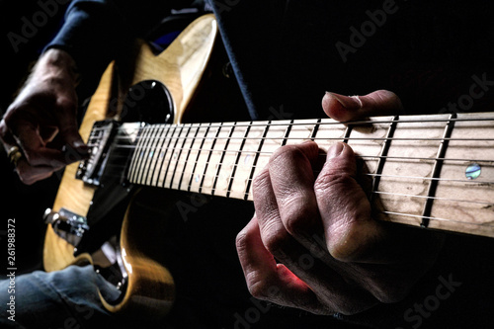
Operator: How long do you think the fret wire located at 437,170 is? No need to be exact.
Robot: 5 cm
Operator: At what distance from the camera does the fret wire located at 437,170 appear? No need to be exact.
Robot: 17 cm
